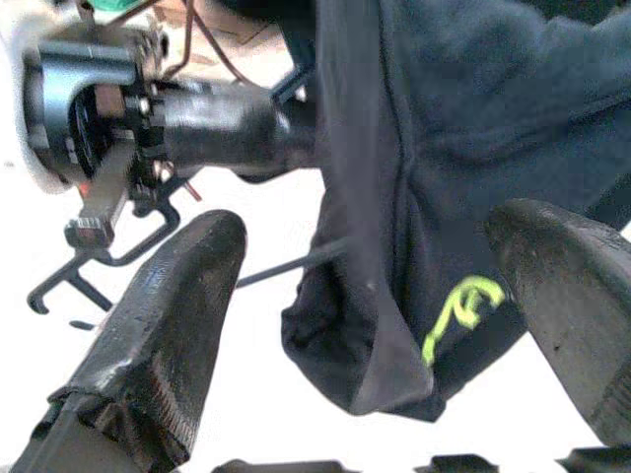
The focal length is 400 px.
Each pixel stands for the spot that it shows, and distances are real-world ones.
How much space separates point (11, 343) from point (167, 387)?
109.4 cm

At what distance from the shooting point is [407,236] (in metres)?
0.162

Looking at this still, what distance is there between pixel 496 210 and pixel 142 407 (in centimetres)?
9.1

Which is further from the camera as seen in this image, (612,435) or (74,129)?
(74,129)

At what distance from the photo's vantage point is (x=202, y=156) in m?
0.161

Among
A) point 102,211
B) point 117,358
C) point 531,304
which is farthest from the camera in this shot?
point 102,211

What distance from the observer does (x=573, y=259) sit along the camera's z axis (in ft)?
0.239

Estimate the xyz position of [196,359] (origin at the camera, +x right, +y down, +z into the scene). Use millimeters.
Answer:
(-21, 22, 70)

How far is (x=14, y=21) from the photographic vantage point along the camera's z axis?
0.103 meters

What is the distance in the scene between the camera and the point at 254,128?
0.524 feet

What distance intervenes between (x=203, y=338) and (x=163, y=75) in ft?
0.397

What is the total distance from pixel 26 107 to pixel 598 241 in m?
0.144

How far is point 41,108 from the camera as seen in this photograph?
0.113 metres

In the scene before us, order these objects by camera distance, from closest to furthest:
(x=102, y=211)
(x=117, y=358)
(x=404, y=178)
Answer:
(x=117, y=358) → (x=102, y=211) → (x=404, y=178)

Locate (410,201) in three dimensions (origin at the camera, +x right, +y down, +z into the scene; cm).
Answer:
(3.6, -1.3, 15.4)

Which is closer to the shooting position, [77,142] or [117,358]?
[117,358]

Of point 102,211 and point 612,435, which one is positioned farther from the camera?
point 102,211

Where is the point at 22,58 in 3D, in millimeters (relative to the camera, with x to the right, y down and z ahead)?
(-80, -48, 106)

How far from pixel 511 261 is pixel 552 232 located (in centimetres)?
1.7

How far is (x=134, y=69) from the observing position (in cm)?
12.3

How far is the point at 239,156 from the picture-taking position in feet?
0.541

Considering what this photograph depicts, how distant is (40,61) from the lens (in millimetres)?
109

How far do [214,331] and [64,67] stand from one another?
9.1 cm
